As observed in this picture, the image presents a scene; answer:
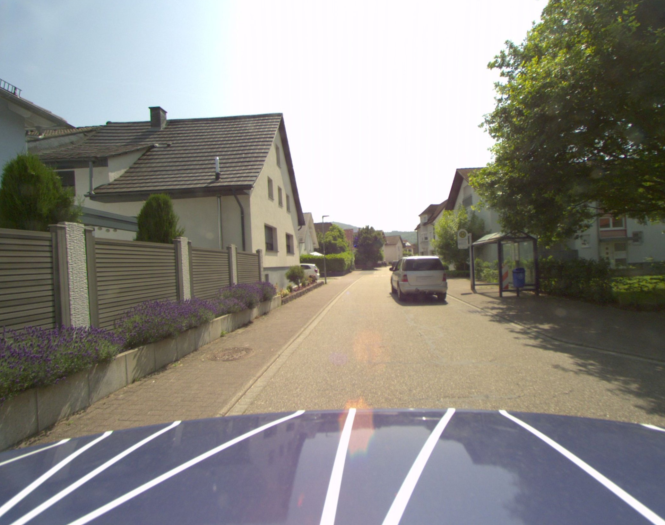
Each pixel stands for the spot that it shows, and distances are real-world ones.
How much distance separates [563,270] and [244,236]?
1181 centimetres

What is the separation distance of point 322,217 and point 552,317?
15.7m

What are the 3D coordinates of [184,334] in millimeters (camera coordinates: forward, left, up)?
(4949, 2391, -1170)

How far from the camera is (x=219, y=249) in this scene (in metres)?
11.9

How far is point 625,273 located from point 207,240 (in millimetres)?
24307

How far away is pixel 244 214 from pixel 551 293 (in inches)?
480

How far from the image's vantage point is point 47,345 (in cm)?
345

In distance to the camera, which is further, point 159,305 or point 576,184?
point 576,184

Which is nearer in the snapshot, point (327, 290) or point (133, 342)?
point (133, 342)

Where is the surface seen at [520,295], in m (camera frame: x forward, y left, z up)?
(11.41, -7.73, -1.34)

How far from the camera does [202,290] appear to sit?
7.05 metres

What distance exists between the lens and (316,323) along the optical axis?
27.5ft

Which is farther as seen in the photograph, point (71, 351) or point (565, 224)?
point (565, 224)

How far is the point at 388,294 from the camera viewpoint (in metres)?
14.7

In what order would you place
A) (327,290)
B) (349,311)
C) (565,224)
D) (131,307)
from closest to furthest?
(131,307), (349,311), (565,224), (327,290)

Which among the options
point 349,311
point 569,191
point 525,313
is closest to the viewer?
point 569,191

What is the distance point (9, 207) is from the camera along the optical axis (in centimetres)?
372

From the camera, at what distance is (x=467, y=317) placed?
8.43m

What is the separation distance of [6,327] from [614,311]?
11809 mm

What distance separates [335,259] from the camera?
3446 cm

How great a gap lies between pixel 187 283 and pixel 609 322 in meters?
9.70

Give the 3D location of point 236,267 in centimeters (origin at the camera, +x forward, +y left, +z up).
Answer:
(878, 278, -15)

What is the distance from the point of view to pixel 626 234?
68.9ft
